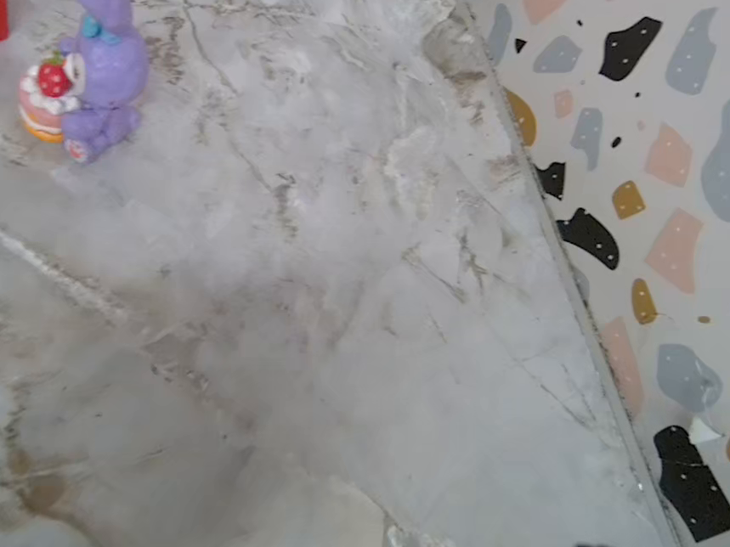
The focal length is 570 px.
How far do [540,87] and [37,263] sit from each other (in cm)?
36.8

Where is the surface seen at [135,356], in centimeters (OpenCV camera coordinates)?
(-8.8, 2.9, 21.1)

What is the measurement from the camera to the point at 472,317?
0.979 feet

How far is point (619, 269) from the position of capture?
1.292 ft

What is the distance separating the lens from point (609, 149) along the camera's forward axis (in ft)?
1.303

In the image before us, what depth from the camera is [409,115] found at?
339 mm

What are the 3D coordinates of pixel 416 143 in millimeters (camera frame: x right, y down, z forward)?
(28, -70, 333)

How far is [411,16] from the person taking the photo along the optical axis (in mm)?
380

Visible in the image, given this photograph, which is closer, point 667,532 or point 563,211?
point 667,532

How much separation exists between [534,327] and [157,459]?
0.202 m

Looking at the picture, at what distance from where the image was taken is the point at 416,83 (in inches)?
13.92

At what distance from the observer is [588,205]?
1.351 feet

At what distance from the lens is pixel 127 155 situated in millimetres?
242

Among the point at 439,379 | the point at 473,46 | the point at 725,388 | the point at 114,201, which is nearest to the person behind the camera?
the point at 114,201

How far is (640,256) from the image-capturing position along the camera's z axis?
381mm

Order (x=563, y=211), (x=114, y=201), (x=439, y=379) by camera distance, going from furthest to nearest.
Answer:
(x=563, y=211) → (x=439, y=379) → (x=114, y=201)

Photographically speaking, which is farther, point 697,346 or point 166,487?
point 697,346

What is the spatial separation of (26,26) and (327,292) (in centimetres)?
17.9

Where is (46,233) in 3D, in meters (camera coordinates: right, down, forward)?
(-0.126, -0.015, 0.213)

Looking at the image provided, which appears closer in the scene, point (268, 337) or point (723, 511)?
point (268, 337)

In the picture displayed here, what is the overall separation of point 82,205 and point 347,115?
0.150 m

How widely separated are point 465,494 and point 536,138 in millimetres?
277

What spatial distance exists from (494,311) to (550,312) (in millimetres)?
39
